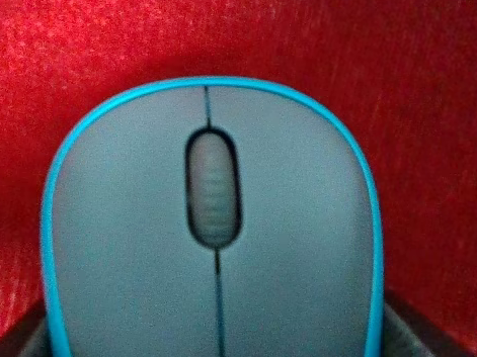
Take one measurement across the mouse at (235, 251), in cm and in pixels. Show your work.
True size ≈ 5.8 cm
Endpoints: (42, 251), (381, 251)
Size in pixels = 381 - 42 = 339 px
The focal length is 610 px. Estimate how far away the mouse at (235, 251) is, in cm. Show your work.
Distance = focal length * true size / size in pixels = 610 * 5.8 / 339 = 10.4 cm
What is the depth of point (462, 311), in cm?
12.8
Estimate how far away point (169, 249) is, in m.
0.10
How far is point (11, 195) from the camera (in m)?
0.12
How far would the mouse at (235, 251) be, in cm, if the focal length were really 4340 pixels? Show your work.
Distance = focal length * true size / size in pixels = 4340 * 5.8 / 339 = 74.3 cm
